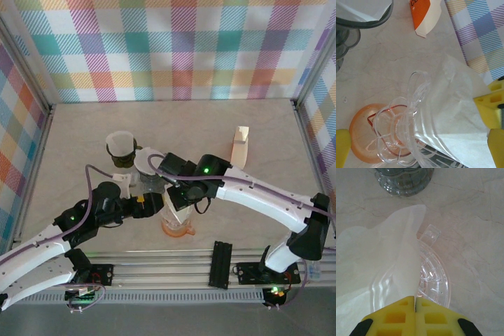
[INFO] side shift to align with the white paper coffee filter at <383, 265>: left by 5 cm
[INFO] the dripper at <433, 276> distance (gripper tips): 19 cm
[INFO] end effector to the white paper coffee filter at <383, 265> axial: 14 cm
